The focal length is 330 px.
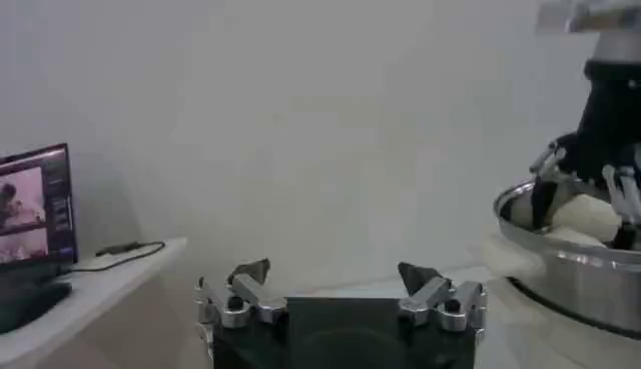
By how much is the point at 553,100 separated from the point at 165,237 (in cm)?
88.4

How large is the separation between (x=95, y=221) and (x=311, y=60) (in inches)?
26.82

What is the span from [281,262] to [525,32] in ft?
2.194

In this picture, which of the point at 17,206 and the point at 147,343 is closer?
the point at 17,206

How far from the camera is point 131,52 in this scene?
2.424 ft

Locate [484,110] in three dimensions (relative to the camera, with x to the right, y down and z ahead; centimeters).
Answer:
(31.5, -14.0, 62.4)

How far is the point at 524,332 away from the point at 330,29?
58.7 cm

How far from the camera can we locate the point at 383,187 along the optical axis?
69.4cm

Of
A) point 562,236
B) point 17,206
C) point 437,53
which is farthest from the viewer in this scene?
point 17,206

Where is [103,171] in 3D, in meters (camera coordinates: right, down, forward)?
(-0.531, -0.032, 0.812)

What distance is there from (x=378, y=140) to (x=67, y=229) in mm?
670

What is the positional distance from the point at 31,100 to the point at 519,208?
3.508 ft

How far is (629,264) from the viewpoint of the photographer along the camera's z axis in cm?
24.1

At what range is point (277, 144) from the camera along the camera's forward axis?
2.352 feet

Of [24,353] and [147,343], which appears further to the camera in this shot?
[147,343]

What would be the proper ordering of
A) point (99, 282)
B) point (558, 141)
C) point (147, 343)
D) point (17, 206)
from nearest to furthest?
point (558, 141) → point (99, 282) → point (17, 206) → point (147, 343)

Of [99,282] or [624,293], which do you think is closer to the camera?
[624,293]

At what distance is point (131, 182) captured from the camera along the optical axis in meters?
0.804

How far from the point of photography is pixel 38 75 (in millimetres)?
794

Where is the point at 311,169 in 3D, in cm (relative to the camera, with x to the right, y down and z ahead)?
(-1.3, -3.2, 71.5)

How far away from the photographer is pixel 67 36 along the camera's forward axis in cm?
76.2

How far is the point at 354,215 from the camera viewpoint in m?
0.720

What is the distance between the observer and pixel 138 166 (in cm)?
79.2
